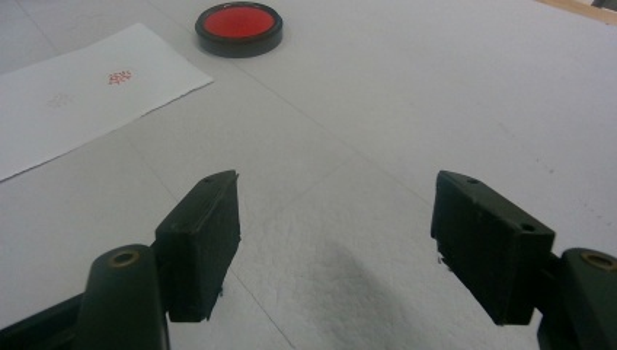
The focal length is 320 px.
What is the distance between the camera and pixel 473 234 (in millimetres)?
78

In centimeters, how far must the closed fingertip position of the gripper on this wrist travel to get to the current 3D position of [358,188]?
5.3

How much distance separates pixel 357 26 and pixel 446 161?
6.26 inches

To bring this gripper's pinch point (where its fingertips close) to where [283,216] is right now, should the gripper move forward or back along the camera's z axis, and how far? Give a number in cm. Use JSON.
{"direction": "forward", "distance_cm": 3.9}

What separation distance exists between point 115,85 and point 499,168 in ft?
0.812

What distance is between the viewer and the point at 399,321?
0.122 m

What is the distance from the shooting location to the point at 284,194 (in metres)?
0.159

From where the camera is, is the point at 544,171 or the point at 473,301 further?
the point at 544,171

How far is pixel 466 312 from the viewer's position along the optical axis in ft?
0.409

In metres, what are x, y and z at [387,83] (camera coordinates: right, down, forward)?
(0.056, -0.063, 0.221)

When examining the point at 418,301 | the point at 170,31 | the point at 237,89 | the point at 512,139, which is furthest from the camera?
the point at 170,31

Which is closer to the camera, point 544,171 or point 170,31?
point 544,171

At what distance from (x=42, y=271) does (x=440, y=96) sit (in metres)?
0.236

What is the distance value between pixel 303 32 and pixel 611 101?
0.227 metres

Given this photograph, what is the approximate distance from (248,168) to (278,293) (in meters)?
0.069

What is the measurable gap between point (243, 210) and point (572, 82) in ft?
0.816

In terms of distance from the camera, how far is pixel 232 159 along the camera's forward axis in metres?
0.174

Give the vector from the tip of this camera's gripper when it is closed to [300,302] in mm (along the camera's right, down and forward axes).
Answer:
(-12, 44, 14)

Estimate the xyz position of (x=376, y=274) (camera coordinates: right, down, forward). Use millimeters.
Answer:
(29, 42, 134)

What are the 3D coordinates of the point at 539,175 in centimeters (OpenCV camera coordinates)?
(12.5, 0.1, 17.0)

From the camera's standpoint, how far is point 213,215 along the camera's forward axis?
0.246 ft

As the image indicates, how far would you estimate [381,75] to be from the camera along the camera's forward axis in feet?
0.747

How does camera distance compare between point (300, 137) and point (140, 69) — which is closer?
point (300, 137)

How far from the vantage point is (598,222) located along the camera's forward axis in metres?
0.152

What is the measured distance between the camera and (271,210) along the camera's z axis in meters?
0.153

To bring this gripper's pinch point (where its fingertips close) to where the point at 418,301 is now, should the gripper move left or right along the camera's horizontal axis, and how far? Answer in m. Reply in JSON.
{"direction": "right", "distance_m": 0.036}

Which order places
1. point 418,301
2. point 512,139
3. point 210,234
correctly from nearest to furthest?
point 210,234
point 418,301
point 512,139
